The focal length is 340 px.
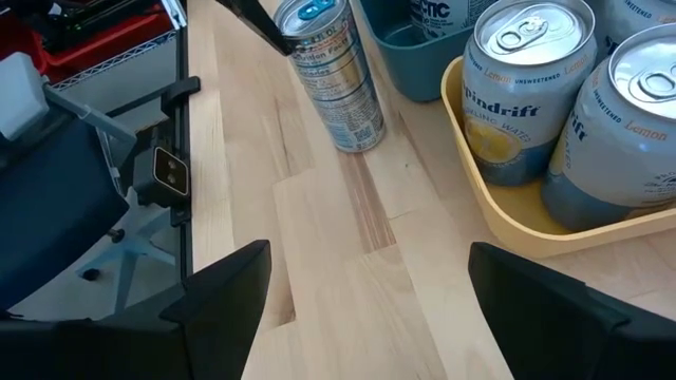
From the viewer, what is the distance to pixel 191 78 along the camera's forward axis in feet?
1.479

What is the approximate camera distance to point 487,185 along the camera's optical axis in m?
0.266

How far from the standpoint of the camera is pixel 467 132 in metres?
0.233

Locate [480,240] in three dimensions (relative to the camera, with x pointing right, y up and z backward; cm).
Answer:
(10.6, -3.6, -25.5)

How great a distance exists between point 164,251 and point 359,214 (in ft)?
4.008

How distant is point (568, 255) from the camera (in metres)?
0.232

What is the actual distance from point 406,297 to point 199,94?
1.187ft

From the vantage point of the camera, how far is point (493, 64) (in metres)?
0.175

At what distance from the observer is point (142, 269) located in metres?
1.350

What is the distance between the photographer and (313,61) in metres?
0.233

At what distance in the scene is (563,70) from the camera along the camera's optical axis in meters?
0.164

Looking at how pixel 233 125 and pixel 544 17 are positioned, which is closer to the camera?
pixel 544 17

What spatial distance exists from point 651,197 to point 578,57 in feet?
0.255

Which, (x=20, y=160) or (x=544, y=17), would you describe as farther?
(x=20, y=160)

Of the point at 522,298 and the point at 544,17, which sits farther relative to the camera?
the point at 544,17

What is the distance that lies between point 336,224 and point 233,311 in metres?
0.220

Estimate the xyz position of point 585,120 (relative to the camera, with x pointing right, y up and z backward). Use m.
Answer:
(0.118, 0.034, -0.161)

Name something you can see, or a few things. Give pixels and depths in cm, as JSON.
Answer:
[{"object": "can", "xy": [333, 74], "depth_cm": 24.4}]
